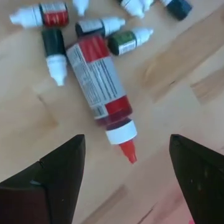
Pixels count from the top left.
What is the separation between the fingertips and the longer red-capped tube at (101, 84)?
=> Approximately 7.5 cm.
